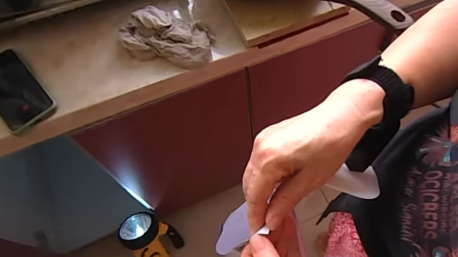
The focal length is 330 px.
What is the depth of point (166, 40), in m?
0.544
